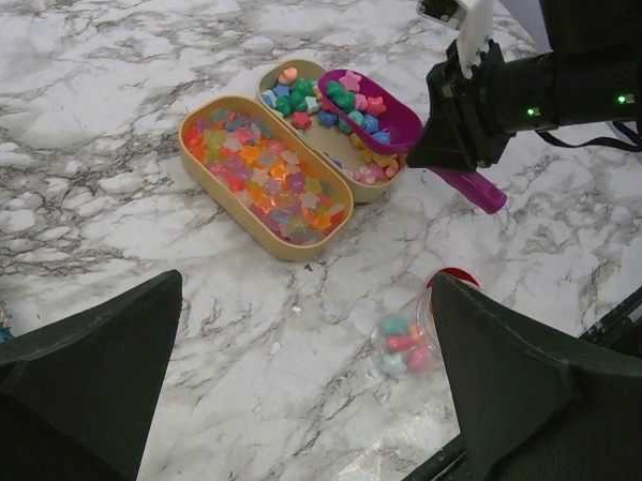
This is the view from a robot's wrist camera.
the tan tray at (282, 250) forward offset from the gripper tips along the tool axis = 16.1 cm
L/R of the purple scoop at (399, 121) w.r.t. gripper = right
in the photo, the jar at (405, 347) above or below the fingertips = below
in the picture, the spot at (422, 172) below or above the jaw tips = above
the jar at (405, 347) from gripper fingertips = 28.1 cm
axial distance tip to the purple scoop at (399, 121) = 31.0 cm
